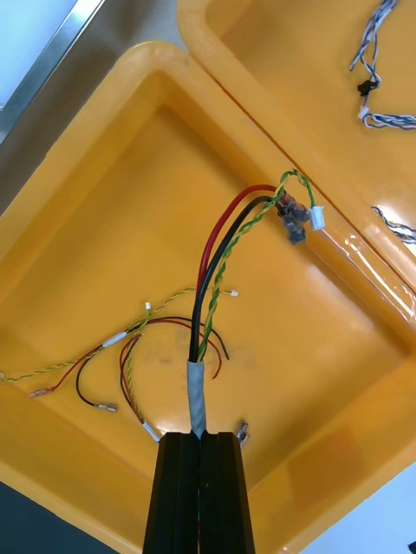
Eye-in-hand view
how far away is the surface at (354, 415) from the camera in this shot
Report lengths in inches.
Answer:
The surface at (354, 415) sits about 12.3 inches away.
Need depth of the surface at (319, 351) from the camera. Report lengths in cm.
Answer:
Roughly 30.6 centimeters.
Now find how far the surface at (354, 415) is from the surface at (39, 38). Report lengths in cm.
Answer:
approx 39.3 centimeters
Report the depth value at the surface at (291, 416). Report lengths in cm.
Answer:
Close to 32.4 centimeters.
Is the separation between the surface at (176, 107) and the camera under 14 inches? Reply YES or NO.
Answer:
YES
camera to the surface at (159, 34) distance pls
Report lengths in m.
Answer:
It's 0.235 meters away.
